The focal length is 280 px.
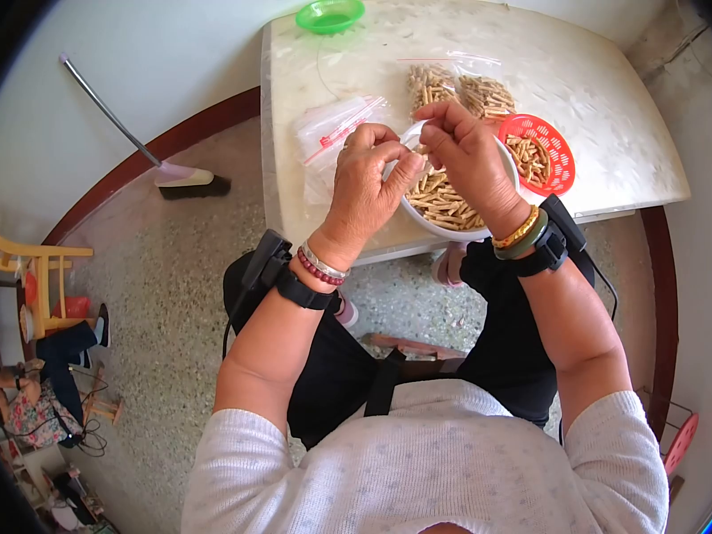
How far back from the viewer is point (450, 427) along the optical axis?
227 millimetres

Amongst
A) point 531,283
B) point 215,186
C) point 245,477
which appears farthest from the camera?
point 215,186

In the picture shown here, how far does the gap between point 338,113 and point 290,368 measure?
0.413m

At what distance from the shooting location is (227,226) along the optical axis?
916 mm

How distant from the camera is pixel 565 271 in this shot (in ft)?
0.695

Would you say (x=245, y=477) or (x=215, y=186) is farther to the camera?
(x=215, y=186)

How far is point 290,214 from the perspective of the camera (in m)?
0.441

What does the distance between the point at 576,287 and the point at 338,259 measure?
247mm

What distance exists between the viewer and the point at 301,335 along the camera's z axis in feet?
0.988

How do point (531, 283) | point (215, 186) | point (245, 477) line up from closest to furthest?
point (245, 477)
point (531, 283)
point (215, 186)

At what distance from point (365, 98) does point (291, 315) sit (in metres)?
0.397

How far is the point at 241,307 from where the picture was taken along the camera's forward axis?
30.5cm

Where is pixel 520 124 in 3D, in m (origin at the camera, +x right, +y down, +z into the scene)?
(0.300, -0.269, 0.390)

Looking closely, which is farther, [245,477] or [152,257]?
[152,257]

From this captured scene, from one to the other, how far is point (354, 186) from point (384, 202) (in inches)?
1.27

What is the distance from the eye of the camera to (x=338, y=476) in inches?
7.23

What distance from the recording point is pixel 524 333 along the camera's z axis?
319 millimetres

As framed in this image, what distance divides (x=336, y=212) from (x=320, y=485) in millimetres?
250

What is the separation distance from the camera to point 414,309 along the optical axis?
841 millimetres

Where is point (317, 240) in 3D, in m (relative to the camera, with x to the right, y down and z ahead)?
(-0.040, -0.027, 0.280)

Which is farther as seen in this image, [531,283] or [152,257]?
[152,257]

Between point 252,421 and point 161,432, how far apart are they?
1215mm

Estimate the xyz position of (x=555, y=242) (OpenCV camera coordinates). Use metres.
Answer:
(0.191, -0.025, 0.212)
